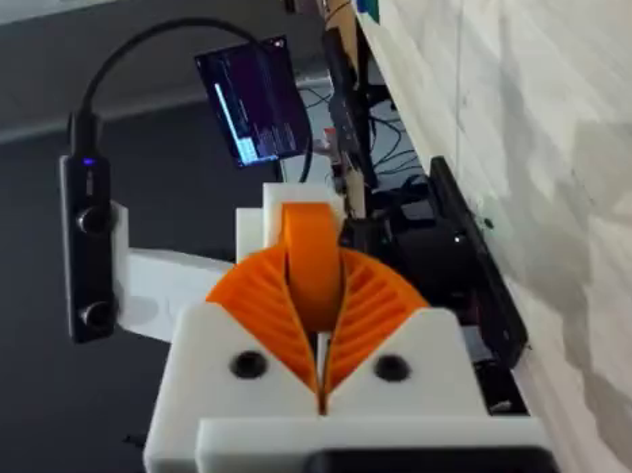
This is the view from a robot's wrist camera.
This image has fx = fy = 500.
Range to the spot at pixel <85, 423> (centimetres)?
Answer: About 205 cm.
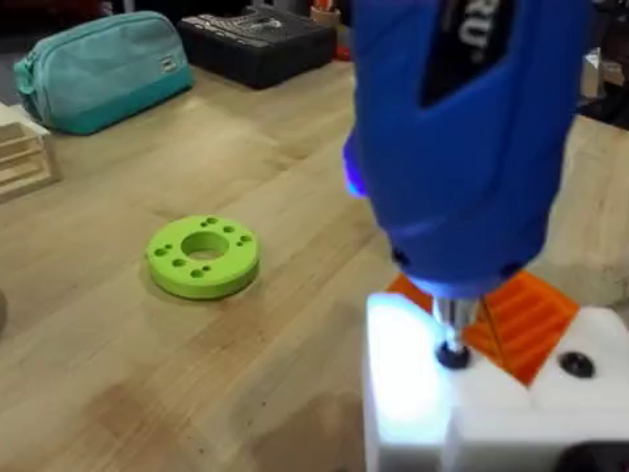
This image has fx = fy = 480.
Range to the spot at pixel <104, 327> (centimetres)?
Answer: About 35 cm.
